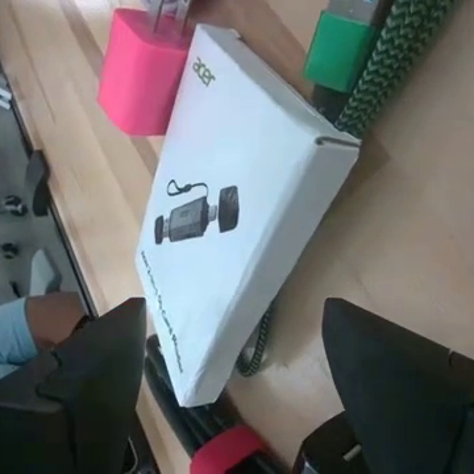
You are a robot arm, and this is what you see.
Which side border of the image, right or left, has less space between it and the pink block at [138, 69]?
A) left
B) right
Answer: A
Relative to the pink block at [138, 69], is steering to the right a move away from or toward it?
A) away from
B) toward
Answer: A
